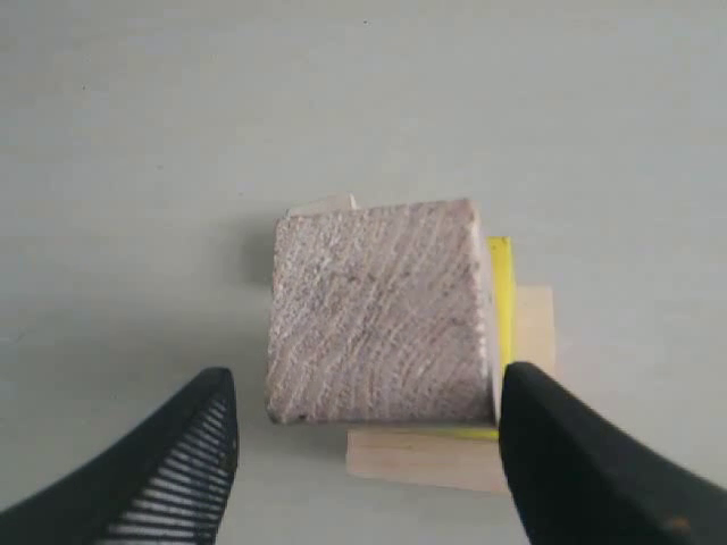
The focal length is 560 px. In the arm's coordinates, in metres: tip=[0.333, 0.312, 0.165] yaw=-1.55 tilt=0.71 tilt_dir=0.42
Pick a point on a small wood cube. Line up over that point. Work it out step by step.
Small wood cube: at (384, 335)
Where the gripper would land: (374, 409)
Error right in the picture: about 0.002 m
Error up in the picture: about 0.016 m
Picture right, in the arm's axes = (cos(yaw), sin(yaw)) = (cos(-1.55), sin(-1.55)) = (0.021, -1.000)
Picture up, in the arm's axes = (-sin(yaw), cos(yaw)) = (1.000, 0.021)
Move = error right * picture right + error up * picture up = 0.002 * (0.021, -1.000) + 0.016 * (1.000, 0.021) = (0.016, -0.002) m
New position = tip + move = (0.333, 0.312) + (0.016, -0.002) = (0.349, 0.310) m
Distance to move = sqrt(0.016^2 + (-0.002)^2) = 0.016 m
Lined up already (within 0.02 m)? 0.016 < 0.02, so yes
